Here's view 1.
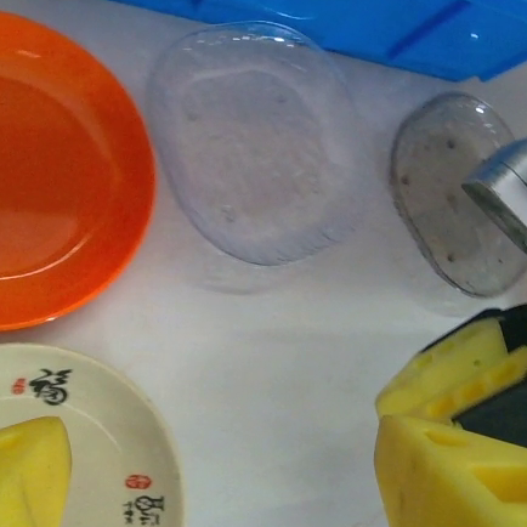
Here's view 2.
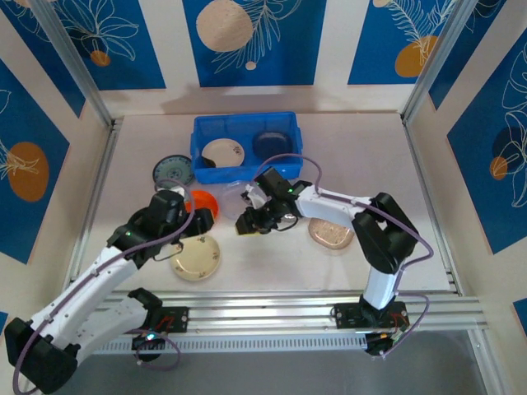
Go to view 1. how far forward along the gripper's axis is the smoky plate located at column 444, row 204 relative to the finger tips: Approx. 26.8 centimeters.
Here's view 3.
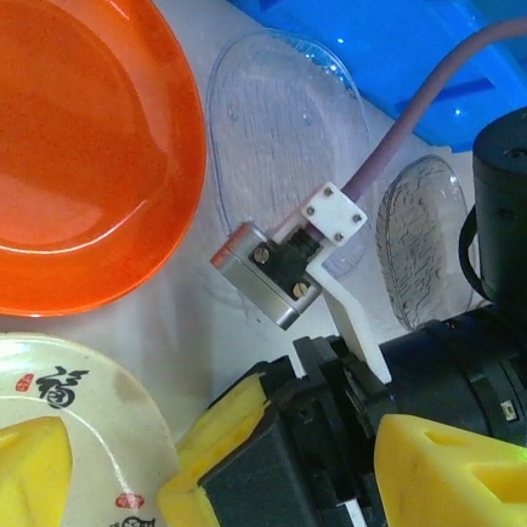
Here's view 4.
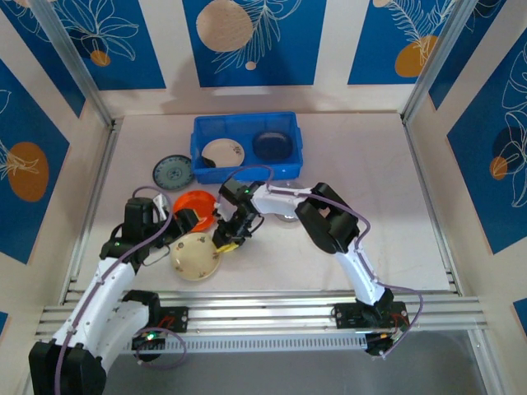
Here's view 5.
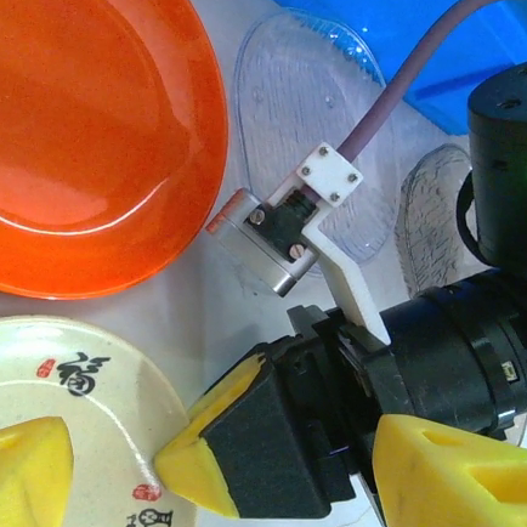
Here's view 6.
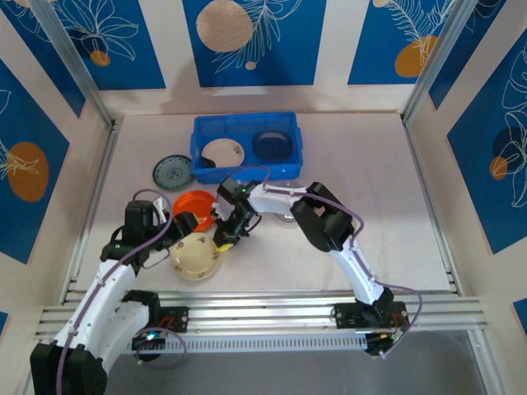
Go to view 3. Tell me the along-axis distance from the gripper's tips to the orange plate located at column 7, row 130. Approx. 11.1 centimeters.
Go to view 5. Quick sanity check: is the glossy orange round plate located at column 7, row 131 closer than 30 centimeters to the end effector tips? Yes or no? Yes.
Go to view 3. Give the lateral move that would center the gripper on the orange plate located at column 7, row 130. Left by 7.9 centimeters.
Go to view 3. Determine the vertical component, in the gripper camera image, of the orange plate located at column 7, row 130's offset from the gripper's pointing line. Up by 4.0 centimeters.
